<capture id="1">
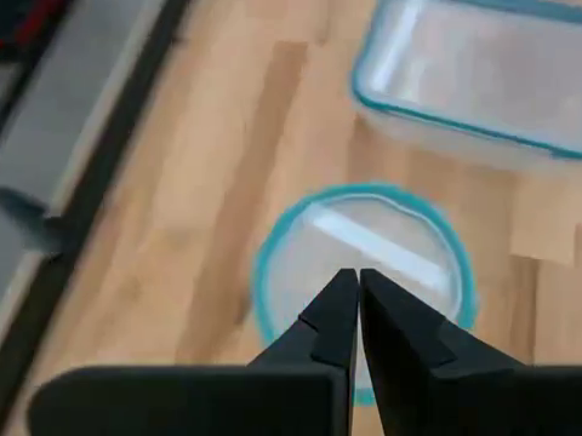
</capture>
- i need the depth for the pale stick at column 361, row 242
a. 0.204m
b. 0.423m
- a.
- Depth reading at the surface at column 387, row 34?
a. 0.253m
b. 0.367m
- b.
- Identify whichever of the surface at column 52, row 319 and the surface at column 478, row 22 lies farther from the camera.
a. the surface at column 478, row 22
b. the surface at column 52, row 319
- a.
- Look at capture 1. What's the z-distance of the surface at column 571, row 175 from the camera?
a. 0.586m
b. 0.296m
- b.
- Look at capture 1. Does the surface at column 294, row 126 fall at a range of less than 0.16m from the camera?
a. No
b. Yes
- a.
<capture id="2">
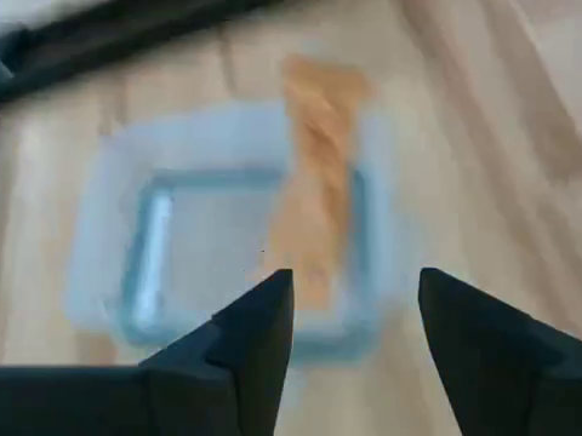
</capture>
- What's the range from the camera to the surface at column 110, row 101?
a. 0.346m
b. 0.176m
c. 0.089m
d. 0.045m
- a.
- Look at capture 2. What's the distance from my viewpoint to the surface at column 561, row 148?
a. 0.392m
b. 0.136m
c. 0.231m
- c.
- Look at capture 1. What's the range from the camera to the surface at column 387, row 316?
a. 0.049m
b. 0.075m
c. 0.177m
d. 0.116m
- b.
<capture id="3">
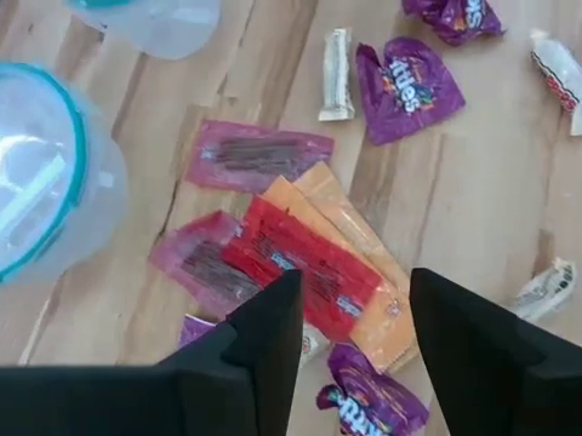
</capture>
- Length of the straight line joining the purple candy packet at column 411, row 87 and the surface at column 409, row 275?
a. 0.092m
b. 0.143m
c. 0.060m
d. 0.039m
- b.
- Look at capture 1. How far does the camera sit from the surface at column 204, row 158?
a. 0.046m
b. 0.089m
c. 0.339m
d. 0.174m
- c.
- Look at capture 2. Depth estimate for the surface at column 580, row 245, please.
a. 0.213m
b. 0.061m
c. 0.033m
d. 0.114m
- a.
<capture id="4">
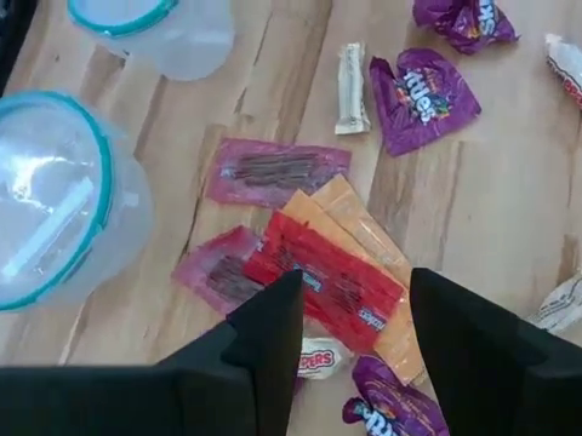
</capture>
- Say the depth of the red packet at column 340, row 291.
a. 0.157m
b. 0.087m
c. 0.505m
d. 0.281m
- d.
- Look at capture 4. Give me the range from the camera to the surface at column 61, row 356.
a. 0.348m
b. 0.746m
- a.
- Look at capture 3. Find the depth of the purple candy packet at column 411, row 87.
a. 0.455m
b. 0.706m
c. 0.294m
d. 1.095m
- c.
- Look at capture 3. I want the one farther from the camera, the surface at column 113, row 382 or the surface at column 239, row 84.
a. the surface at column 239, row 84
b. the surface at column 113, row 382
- a.
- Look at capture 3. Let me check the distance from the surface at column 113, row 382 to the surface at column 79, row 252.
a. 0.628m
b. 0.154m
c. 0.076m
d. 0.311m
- d.
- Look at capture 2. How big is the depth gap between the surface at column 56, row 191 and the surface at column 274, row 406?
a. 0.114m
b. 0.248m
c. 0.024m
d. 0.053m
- b.
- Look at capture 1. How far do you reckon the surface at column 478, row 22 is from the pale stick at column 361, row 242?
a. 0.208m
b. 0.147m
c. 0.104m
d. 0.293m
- d.
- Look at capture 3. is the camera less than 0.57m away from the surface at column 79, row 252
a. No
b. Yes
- b.
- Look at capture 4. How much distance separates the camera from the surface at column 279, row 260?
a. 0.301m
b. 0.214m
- a.
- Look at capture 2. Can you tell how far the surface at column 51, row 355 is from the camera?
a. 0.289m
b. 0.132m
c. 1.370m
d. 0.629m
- a.
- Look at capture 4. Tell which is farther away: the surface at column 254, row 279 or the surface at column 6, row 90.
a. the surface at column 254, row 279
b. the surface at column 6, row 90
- b.
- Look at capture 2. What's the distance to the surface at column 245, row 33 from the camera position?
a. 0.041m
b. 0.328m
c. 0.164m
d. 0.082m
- b.
